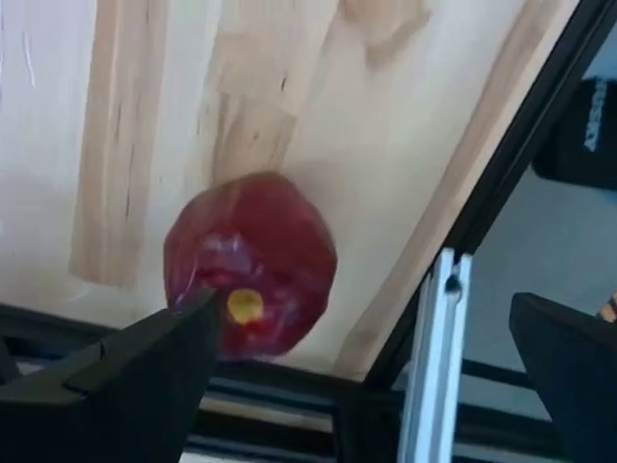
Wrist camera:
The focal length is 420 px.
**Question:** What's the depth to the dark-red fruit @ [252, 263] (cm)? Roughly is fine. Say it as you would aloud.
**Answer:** Fifteen centimetres.

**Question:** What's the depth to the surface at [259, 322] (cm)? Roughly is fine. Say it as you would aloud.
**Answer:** Fifteen centimetres.

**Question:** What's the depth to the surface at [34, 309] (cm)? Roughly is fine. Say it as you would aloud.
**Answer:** Twenty-four centimetres.

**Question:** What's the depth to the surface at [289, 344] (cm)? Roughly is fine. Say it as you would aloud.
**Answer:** Sixteen centimetres.

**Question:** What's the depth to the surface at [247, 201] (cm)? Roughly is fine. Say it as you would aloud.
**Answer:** Sixteen centimetres.

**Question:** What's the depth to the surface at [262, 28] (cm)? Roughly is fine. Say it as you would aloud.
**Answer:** Eighteen centimetres.

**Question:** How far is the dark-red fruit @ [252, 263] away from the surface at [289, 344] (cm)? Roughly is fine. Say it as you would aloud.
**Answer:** Four centimetres.

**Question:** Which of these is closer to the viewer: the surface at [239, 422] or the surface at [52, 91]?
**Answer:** The surface at [52, 91].

